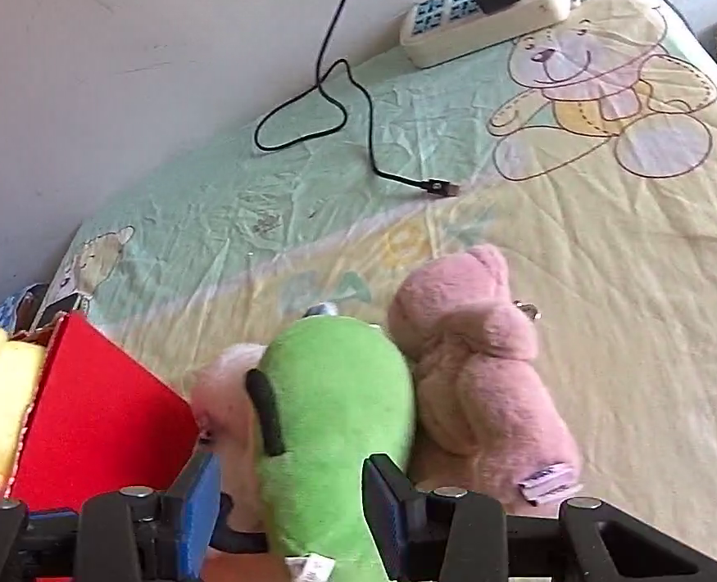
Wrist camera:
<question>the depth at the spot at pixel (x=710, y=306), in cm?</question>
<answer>About 26.8 centimeters</answer>
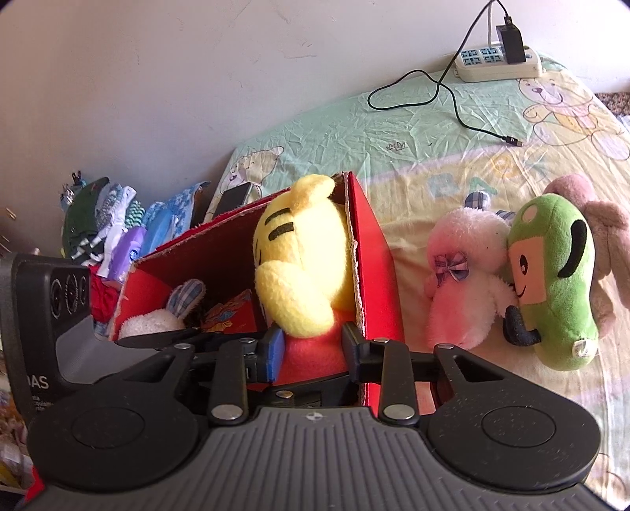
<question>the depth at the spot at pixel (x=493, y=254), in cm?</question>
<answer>About 19.5 centimeters</answer>
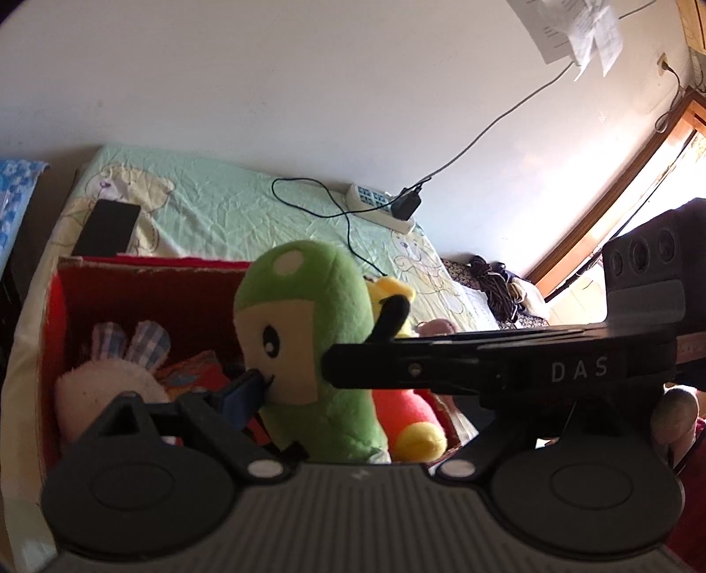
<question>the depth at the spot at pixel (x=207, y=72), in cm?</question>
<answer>About 42.2 centimeters</answer>
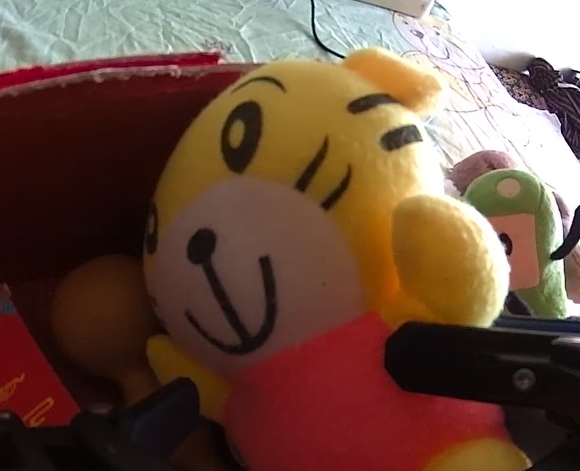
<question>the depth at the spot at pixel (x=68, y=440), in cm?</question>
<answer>About 8.5 centimeters</answer>
